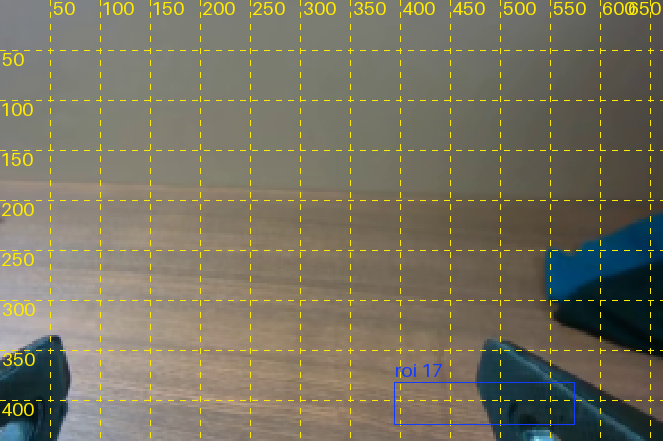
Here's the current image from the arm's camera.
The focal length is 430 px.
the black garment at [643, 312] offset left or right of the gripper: right: 28.8 cm
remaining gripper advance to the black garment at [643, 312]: 20.3 cm
